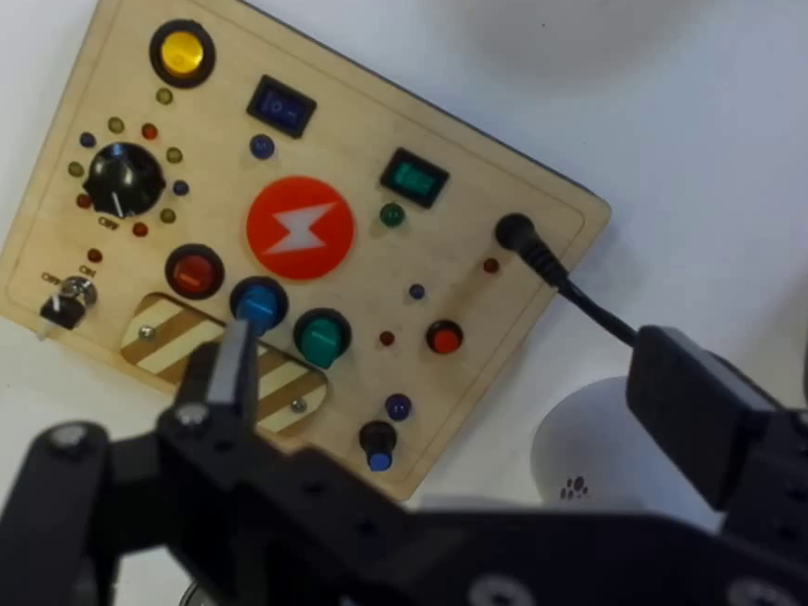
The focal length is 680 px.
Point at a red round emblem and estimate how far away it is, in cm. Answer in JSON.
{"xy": [299, 227], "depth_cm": 24.9}
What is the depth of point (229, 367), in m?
0.14
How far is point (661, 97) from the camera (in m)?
0.25
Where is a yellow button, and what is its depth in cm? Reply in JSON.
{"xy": [181, 54], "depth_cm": 23.0}
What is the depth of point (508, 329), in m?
0.26
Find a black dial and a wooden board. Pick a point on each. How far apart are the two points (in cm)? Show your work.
Black dial: at (123, 179), depth ~ 23.7 cm
Wooden board: at (209, 177), depth ~ 24.6 cm
Difference in the image plane ~ 2.8 cm
Depth difference = 24.6 - 23.7 = 0.9 cm
Total distance = sqrt(difference in the image plane**2 + depth difference**2) = sqrt(2.8**2 + 0.9**2) = 2.9 cm
